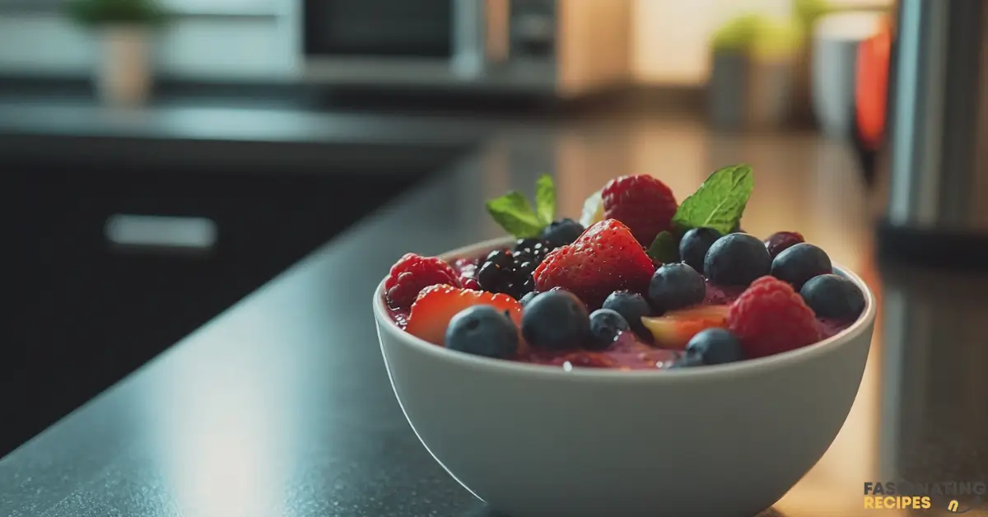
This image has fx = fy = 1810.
Estimate depth: the fresh strawberry at pixel 449,308. Report lengths in cm. 45
Next: overall length of the mint sprig at pixel 707,210. Report lengths in cm. 4
Camera-to-halved strawberry at pixel 597,264 range? Report lengths in cm. 46
which is deeper the blueberry at pixel 482,333 or the mint sprig at pixel 707,210 mint sprig
